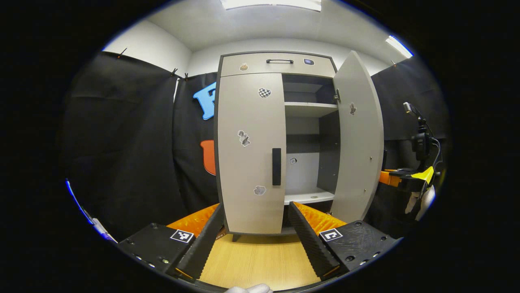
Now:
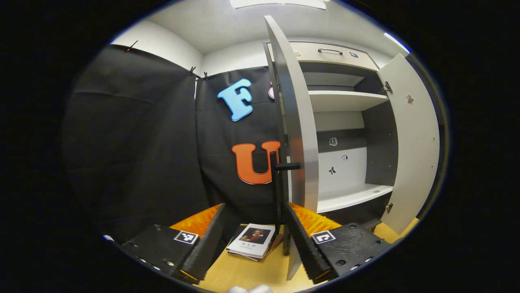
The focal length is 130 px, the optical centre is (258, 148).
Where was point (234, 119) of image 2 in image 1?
[204, 117]
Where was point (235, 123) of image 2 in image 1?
[205, 122]
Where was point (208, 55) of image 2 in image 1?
[196, 53]
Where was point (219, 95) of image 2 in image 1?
[195, 95]
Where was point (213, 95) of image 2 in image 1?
[189, 95]
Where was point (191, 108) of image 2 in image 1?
[170, 107]
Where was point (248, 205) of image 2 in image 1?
[211, 194]
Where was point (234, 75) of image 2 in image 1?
[210, 77]
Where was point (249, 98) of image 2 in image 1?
hidden
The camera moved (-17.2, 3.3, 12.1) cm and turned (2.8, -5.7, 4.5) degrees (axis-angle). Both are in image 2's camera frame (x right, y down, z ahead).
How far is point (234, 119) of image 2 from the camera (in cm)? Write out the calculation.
In image 1: (204, 117)
Lens distortion: too large to triangulate
Estimated depth ~ 82.6 cm
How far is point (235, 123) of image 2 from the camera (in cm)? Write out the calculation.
In image 1: (205, 122)
Lens distortion: too large to triangulate
Estimated depth ~ 82.4 cm
